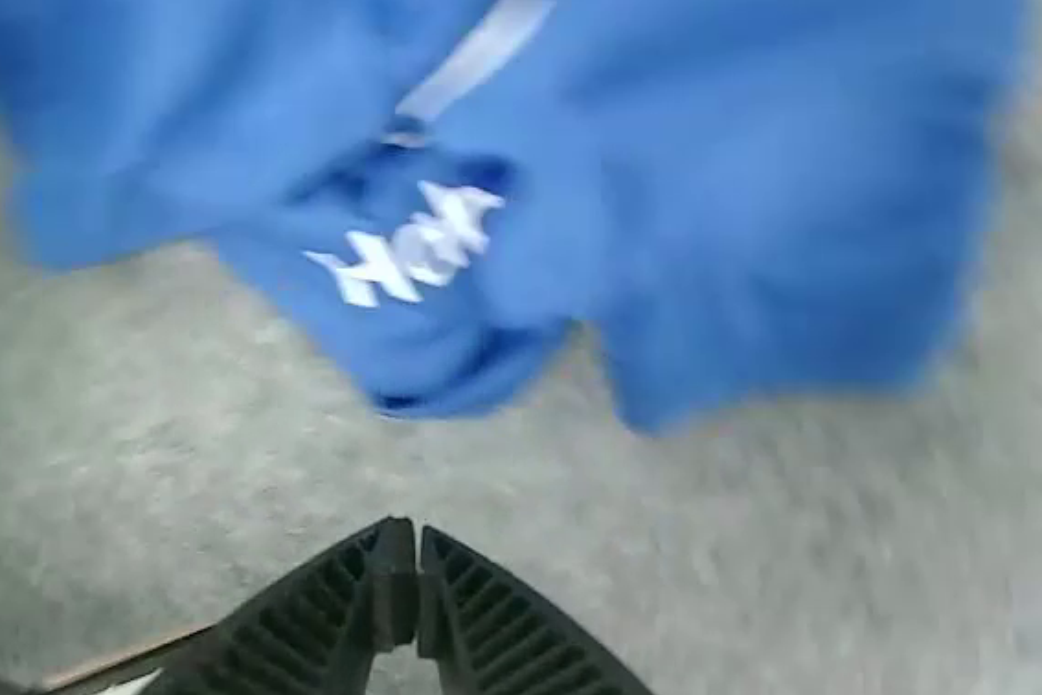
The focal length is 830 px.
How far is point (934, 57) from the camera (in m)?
0.195
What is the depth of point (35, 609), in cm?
24.4
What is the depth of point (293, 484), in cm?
23.7
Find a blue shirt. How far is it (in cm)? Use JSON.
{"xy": [695, 188], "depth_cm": 20.9}
